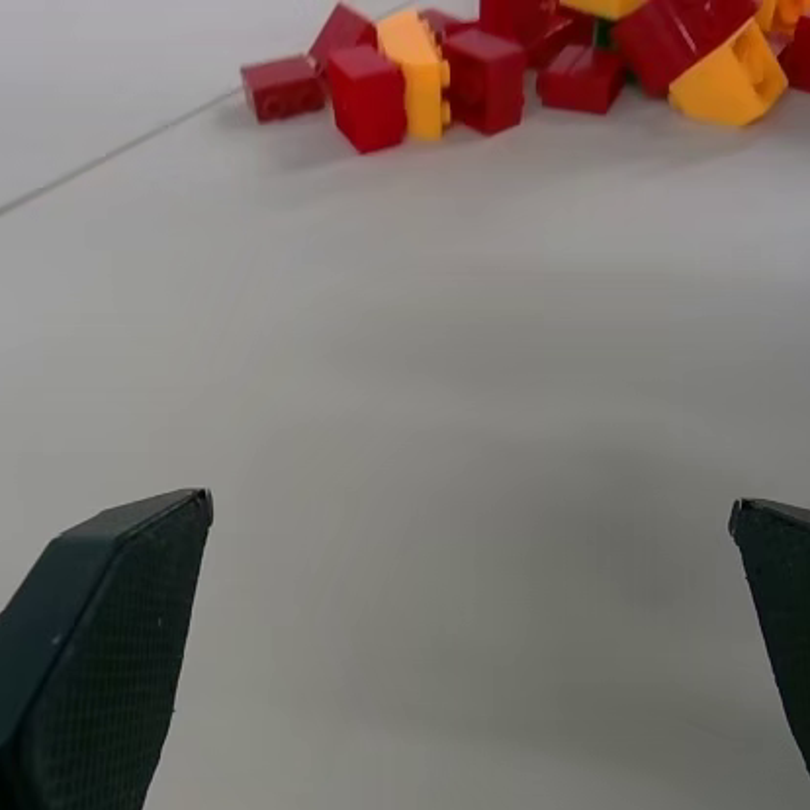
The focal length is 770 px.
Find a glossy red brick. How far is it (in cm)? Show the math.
Position in the image: (282, 89)
Edges: (246, 97), (318, 79)
Span in pixels = √((318 − 246)² + (97 − 79)²) = 74 px
True span ≈ 3.1 cm
Distance = focal length × true span ÷ span in pixels = 770 × 3.1 ÷ 74 = 32.3 cm
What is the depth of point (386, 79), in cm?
28.6
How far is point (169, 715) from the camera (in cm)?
8.6
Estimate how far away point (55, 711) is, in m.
0.06
